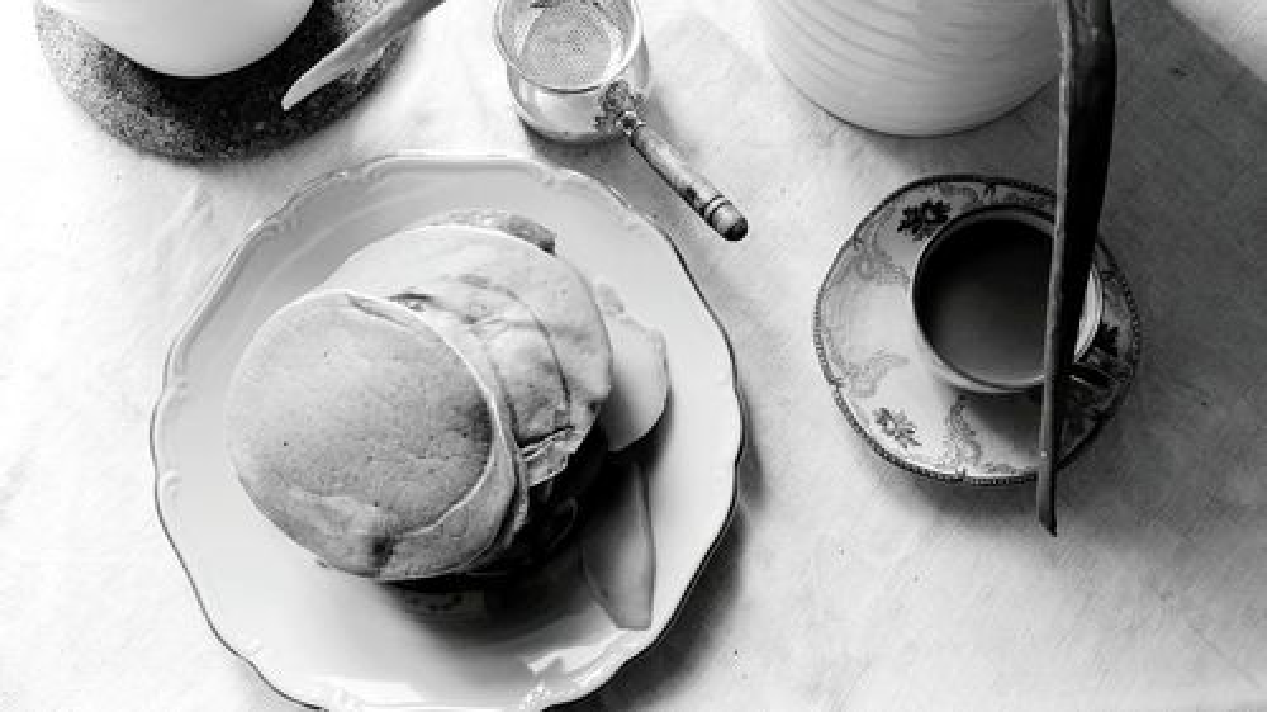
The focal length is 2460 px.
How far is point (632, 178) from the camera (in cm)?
109.7
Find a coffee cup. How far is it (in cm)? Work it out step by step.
Position in the image: (992, 300)
Endpoints: (986, 391), (997, 206)
Size in the image = √((997 - 986)² + (391 - 206)²) = 185 px
Actual size ≈ 7.8 cm
Depth = focal length · actual size / size in the image = 2460 · 7.8 / 185 = 103.7 cm
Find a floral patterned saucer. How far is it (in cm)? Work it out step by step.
Position in the image: (903, 373)
Endpoints: (837, 257), (1080, 447)
Size in the image = √((1080 - 837)² + (447 - 257)²) = 308 px
Actual size ≈ 13.2 cm
Depth = focal length · actual size / size in the image = 2460 · 13.2 / 308 = 105.4 cm
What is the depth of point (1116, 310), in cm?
104.4
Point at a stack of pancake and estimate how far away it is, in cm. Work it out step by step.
Position in the image: (439, 401)
Endpoints: (241, 477), (647, 330)
Size in the image = √((647 - 241)² + (477 - 330)²) = 432 px
Actual size ≈ 17.3 cm
Depth = focal length · actual size / size in the image = 2460 · 17.3 / 432 = 98.5 cm
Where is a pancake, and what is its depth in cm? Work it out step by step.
Position in the image: (371, 439)
Endpoints: (257, 333), (490, 548)
Size in the image = √((490 - 257)² + (548 - 333)²) = 317 px
Actual size ≈ 12.7 cm
Depth = focal length · actual size / size in the image = 2460 · 12.7 / 317 = 98.6 cm
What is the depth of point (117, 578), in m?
1.076
